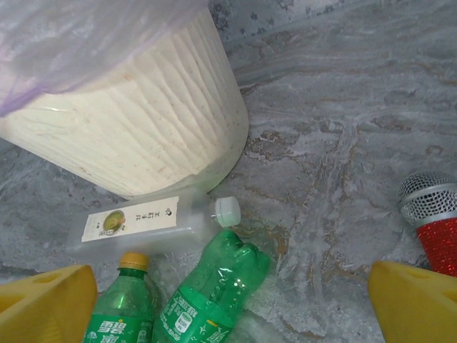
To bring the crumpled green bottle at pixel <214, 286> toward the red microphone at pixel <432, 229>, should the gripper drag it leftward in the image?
no
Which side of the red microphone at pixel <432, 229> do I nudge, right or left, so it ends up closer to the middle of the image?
right
